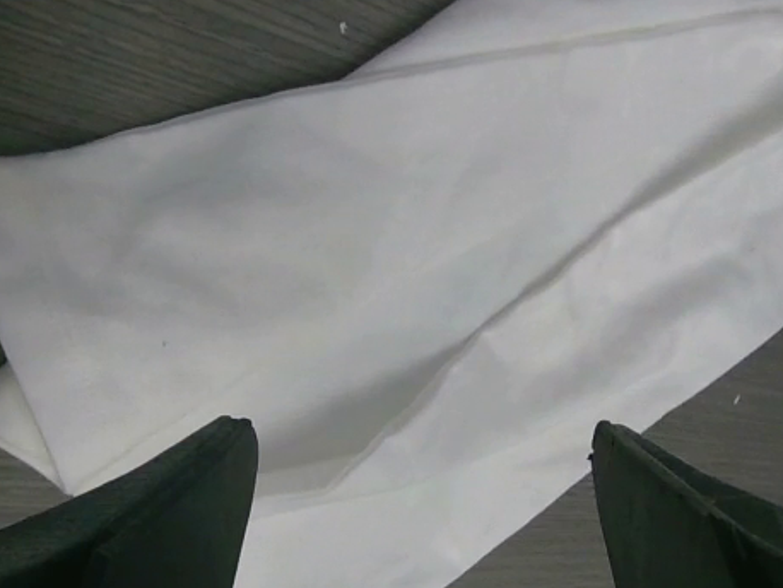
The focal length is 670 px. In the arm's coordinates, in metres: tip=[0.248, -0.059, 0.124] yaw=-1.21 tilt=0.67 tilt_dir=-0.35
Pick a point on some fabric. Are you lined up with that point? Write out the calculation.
Fabric: pixel (467, 250)
Going straight down, the gripper lands at: (280, 292)
Error right in the image ≈ 0.077 m
Error up in the image ≈ 0.007 m
Image right, in the arm's axes = (cos(yaw), sin(yaw)) = (cos(-1.21), sin(-1.21)) = (0.353, -0.936)
Image up, in the arm's axes = (-sin(yaw), cos(yaw)) = (0.936, 0.353)
Move = error right × image right + error up × image up = 0.077 × (0.353, -0.936) + 0.007 × (0.936, 0.353) = (0.034, -0.070) m
New position = tip + move = (0.248, -0.059) + (0.034, -0.070) = (0.282, -0.129) m
Distance to move = √(0.034² + (-0.070)²) = 0.078 m
Lined up (within 0.02 m)? 0.078 ≥ 0.02, so no
